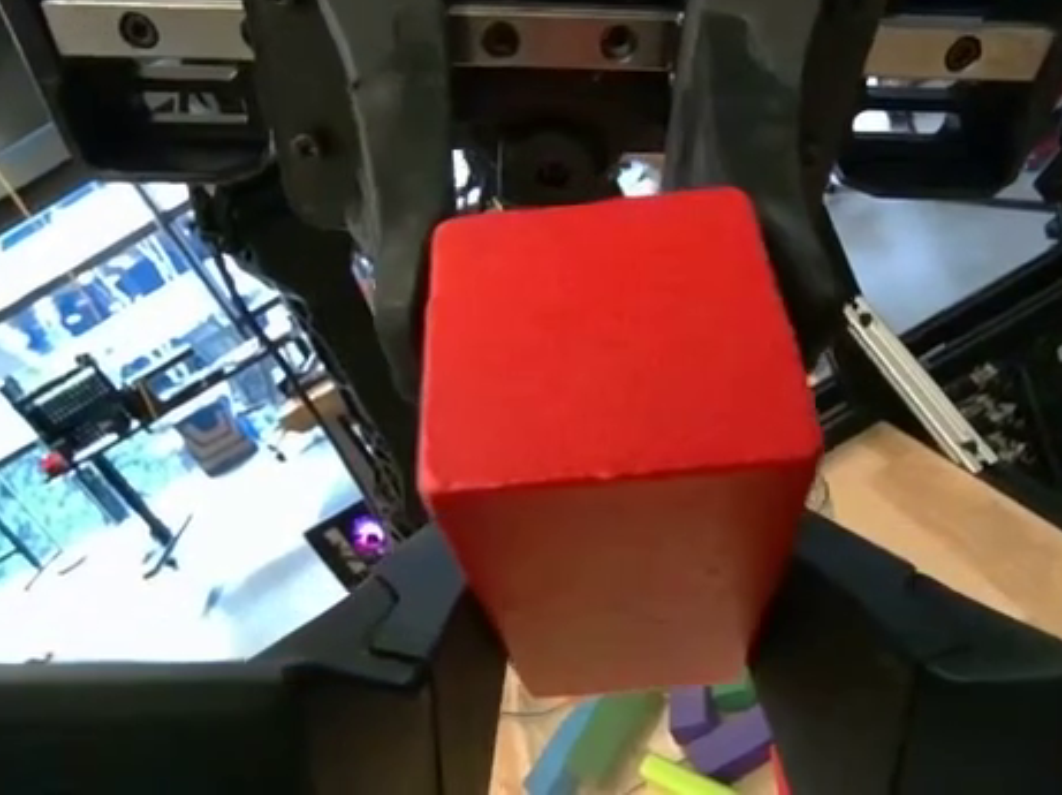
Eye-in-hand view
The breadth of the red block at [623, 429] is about 31 millimeters.
